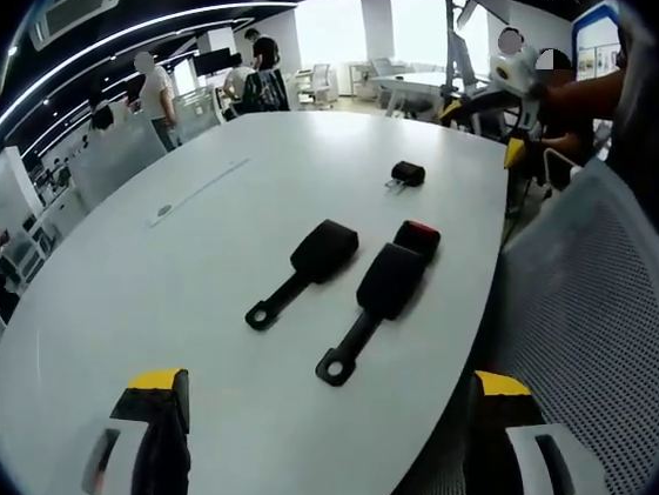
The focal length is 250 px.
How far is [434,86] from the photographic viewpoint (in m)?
1.727

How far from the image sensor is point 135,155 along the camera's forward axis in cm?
76.5

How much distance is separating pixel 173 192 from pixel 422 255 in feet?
1.806

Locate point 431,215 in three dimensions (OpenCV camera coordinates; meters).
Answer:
(0.148, -0.046, 0.338)

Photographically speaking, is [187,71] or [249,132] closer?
[249,132]

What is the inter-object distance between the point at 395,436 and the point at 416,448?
0.022 metres

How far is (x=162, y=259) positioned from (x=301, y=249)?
0.804 ft

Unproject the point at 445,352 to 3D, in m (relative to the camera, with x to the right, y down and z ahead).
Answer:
(0.110, 0.098, 0.202)

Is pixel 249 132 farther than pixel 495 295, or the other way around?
pixel 249 132

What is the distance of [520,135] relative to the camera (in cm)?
25.8

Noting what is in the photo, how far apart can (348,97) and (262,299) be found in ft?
16.310

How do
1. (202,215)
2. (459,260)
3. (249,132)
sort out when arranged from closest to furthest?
1. (459,260)
2. (202,215)
3. (249,132)

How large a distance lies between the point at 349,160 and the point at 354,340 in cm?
37.1

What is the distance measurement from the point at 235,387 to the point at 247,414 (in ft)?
0.098

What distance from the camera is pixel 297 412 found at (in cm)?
17.9

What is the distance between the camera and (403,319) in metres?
0.234

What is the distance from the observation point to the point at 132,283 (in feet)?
1.002

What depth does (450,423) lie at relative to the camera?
15.7 cm

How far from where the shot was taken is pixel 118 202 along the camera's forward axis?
1.802 ft

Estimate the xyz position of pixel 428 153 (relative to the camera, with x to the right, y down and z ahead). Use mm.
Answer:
(214, -205, 485)

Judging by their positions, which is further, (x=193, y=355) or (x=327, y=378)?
(x=193, y=355)

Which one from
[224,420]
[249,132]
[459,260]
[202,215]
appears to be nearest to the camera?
[224,420]

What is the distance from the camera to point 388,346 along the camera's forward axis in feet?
0.708
